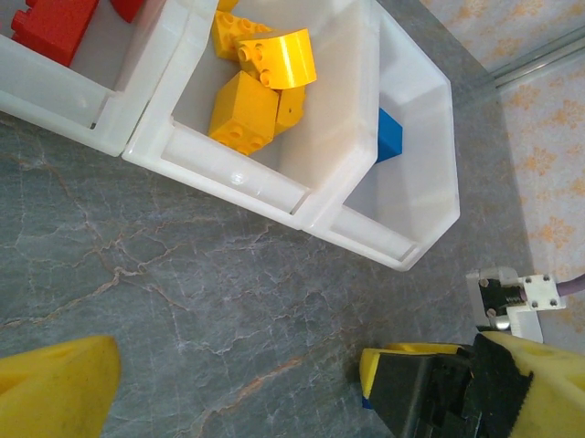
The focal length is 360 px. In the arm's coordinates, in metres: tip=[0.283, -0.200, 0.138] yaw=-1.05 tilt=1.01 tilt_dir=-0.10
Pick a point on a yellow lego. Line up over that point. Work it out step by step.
Yellow lego: pixel (247, 105)
Where the gripper would land: (128, 344)
Offset right in the picture: about 0.042 m
Offset up in the picture: about 0.142 m
Picture right, in the arm's axes = (cos(yaw), sin(yaw)) = (cos(-1.05), sin(-1.05)) = (0.498, -0.867)
Picture up, in the arm's axes = (-sin(yaw), cos(yaw)) = (0.867, 0.498)
Move = offset right * picture right + offset up * picture up = 0.042 * (0.498, -0.867) + 0.142 * (0.867, 0.498) = (0.144, 0.034) m
Target = tip + move = (0.283, -0.200) + (0.144, 0.034) = (0.427, -0.166) m
Distance to move = sqrt(0.144^2 + 0.034^2) = 0.148 m
Already lined up (within 0.02 m)? 0.148 >= 0.02, so no
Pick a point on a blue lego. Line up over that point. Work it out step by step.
Blue lego: pixel (388, 128)
Where the gripper would land: (128, 344)
Offset right in the picture: about 0.196 m
Offset up in the picture: about 0.187 m
Picture right, in the arm's axes = (cos(yaw), sin(yaw)) = (cos(-1.05), sin(-1.05)) = (0.498, -0.867)
Picture up, in the arm's axes = (-sin(yaw), cos(yaw)) = (0.867, 0.498)
Move = offset right * picture right + offset up * picture up = 0.196 * (0.498, -0.867) + 0.187 * (0.867, 0.498) = (0.260, -0.077) m
Target = tip + move = (0.283, -0.200) + (0.260, -0.077) = (0.543, -0.277) m
Distance to move = sqrt(0.260^2 + (-0.077)^2) = 0.271 m
Already lined up (within 0.02 m)? 0.271 >= 0.02, so no
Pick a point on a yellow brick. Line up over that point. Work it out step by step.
Yellow brick: pixel (289, 114)
Where the gripper would land: (128, 344)
Offset right in the picture: about 0.077 m
Offset up in the picture: about 0.151 m
Picture right, in the arm's axes = (cos(yaw), sin(yaw)) = (cos(-1.05), sin(-1.05)) = (0.498, -0.867)
Picture up, in the arm's axes = (-sin(yaw), cos(yaw)) = (0.867, 0.498)
Move = offset right * picture right + offset up * picture up = 0.077 * (0.498, -0.867) + 0.151 * (0.867, 0.498) = (0.169, 0.008) m
Target = tip + move = (0.283, -0.200) + (0.169, 0.008) = (0.452, -0.192) m
Distance to move = sqrt(0.169^2 + 0.008^2) = 0.169 m
Already lined up (within 0.02 m)? 0.169 >= 0.02, so no
